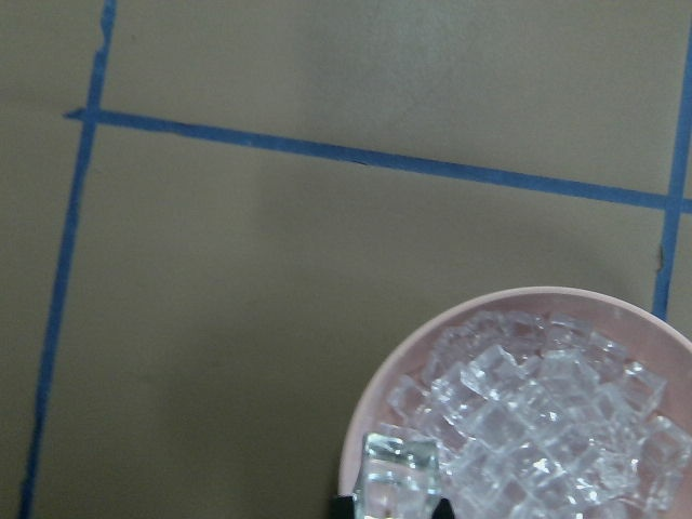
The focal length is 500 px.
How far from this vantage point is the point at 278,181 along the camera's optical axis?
347 millimetres

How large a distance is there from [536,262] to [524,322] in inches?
2.47

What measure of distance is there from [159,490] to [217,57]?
303mm

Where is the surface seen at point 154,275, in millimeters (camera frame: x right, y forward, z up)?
(-134, 348, -12)

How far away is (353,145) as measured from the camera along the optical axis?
34.6cm

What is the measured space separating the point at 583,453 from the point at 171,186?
308 mm

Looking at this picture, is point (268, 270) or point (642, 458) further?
point (268, 270)

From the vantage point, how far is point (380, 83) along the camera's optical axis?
0.347m

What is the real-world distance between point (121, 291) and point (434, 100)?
0.254 m

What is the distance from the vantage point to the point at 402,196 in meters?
0.343

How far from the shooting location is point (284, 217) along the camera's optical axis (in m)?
0.346

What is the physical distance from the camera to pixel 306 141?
347 mm

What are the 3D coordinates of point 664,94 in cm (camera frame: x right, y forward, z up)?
(21.6, 33.9, 11.1)

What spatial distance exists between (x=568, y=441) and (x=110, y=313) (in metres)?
0.302

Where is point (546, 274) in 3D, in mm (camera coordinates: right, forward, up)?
(135, 338, -11)

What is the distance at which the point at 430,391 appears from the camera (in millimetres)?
293

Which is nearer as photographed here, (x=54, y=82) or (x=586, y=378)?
(x=586, y=378)

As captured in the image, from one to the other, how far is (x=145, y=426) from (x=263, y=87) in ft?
0.818

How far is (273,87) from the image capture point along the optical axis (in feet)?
1.145

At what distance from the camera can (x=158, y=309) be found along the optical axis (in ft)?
1.138

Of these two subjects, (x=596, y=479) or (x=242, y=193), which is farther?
(x=242, y=193)
